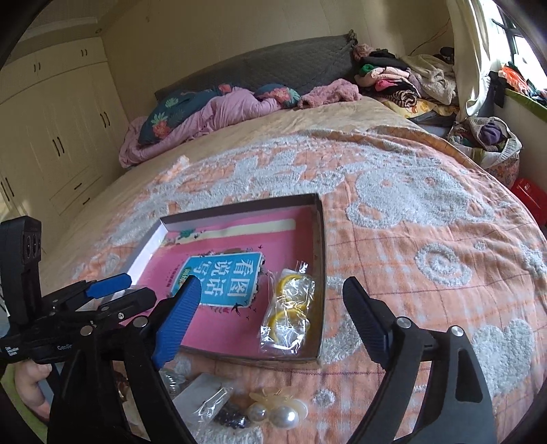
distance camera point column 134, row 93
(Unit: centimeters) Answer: 188.2 centimeters
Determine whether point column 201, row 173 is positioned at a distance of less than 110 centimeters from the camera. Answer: yes
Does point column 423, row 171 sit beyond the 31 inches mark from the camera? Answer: no
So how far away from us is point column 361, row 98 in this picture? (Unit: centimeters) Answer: 109.9 centimeters
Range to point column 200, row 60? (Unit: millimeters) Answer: 1645 millimeters
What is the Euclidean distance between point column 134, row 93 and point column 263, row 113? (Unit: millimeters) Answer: 2061 millimeters
